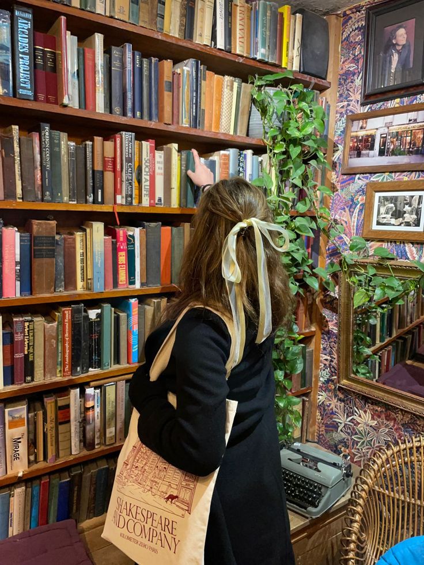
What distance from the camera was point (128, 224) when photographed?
177 centimetres

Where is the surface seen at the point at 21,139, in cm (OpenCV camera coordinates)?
(-58, -44, 133)

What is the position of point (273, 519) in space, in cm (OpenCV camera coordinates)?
(17, 64, 118)

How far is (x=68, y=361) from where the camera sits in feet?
4.91

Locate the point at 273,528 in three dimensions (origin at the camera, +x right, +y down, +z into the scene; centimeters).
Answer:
(17, 66, 118)

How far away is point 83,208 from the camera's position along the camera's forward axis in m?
1.47

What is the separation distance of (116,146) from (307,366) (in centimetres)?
140

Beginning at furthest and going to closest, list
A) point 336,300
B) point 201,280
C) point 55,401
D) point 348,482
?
point 336,300 → point 348,482 → point 55,401 → point 201,280

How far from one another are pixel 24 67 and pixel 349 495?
1.96 metres

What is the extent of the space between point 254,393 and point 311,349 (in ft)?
3.76

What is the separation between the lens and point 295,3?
6.49 ft

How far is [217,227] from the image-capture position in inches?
43.3

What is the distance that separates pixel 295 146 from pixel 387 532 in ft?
5.01

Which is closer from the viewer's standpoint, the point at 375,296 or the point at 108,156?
the point at 108,156

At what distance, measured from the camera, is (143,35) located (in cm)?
149

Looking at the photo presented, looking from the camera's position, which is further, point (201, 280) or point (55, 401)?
point (55, 401)

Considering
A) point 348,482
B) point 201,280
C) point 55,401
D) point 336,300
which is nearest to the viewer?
point 201,280

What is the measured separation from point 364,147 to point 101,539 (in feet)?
6.34

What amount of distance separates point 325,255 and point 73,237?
4.05 feet

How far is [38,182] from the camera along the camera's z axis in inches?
54.4

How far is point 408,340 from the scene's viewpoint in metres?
1.83

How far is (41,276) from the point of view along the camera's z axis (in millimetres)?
1410

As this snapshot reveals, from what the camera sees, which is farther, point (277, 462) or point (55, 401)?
point (55, 401)
